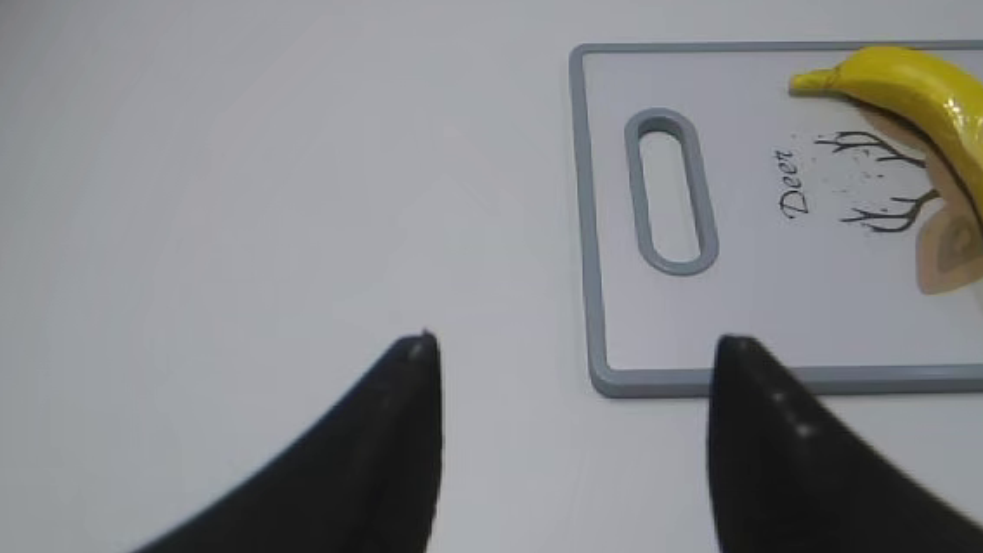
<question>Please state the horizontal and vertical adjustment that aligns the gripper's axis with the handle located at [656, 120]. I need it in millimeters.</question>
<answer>right by 52 millimeters; down by 69 millimeters</answer>
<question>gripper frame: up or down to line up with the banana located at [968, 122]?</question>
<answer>down</answer>
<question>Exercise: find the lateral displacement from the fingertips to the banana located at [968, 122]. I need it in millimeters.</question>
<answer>right by 207 millimeters</answer>
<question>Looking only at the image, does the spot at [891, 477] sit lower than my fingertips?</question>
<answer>yes</answer>
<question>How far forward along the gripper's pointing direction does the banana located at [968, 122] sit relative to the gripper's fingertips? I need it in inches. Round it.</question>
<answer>about 13 inches</answer>
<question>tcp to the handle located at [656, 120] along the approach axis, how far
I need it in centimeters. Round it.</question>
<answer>about 37 centimeters</answer>
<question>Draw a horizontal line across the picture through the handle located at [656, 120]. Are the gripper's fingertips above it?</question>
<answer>no</answer>
